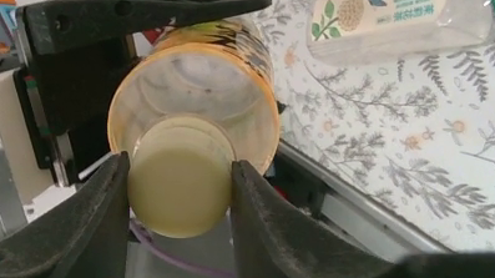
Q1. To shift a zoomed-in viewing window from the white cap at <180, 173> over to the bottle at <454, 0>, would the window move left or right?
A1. right

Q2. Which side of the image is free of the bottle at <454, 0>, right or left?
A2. left

